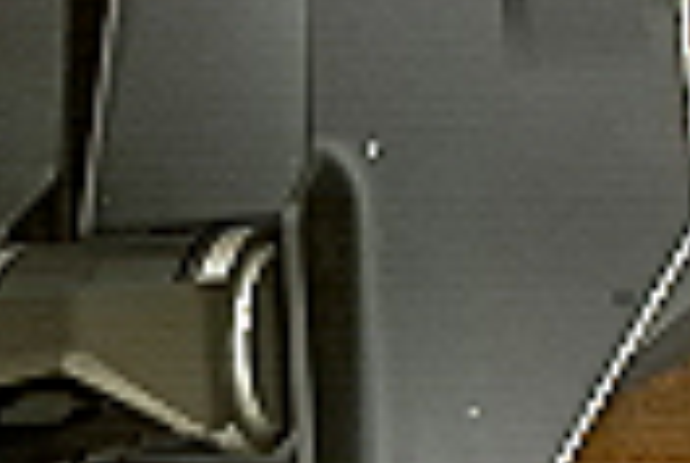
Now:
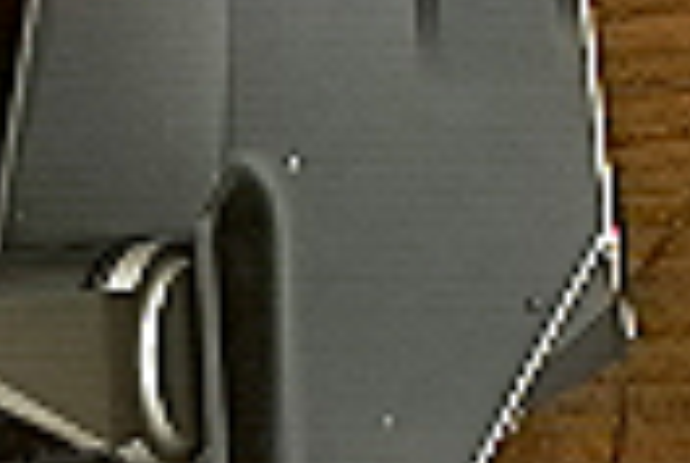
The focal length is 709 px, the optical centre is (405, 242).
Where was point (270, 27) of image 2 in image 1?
[351, 10]
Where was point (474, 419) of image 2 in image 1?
[560, 412]
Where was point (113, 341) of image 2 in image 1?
[209, 329]
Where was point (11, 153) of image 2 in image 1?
[98, 137]
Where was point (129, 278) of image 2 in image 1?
[223, 262]
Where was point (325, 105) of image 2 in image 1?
[407, 91]
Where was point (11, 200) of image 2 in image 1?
[98, 184]
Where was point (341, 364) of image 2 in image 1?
[425, 354]
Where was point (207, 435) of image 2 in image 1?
[294, 419]
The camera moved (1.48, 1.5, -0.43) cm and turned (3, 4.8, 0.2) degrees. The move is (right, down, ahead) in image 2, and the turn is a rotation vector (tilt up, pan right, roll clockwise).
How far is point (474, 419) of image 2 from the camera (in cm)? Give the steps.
In image 1: (560, 412)
Lens distortion: small
With the camera's turn undone = (560, 412) rotated by (-3, -4.8, -0.2) degrees = (501, 449)
Disparity in y = 449 - 419 = 30 px
Pixels from centre = 449 - 242 = 207 px
Depth = (focal length × move down - pixels from centre × move ahead) / disparity = (709 × 1.5 - 207 × (-0.43)) / 30 = (1063.5 - (-89.01)) / 30 = 1152.51 / 30 = 38.4 cm
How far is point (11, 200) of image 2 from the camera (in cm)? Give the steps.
In image 1: (98, 184)
Lens distortion: small
With the camera's turn undone = (98, 184) rotated by (-3, -4.8, -0.2) degrees = (26, 221)
Disparity in y = 221 - 200 = 21 px
Pixels from centre = 221 - 242 = -21 px
Depth = (focal length × move down - pixels from centre × move ahead) / disparity = (709 × 1.5 - (-21) × (-0.43)) / 21 = (1063.5 - 9.03) / 21 = 1054.47 / 21 = 50.2 cm
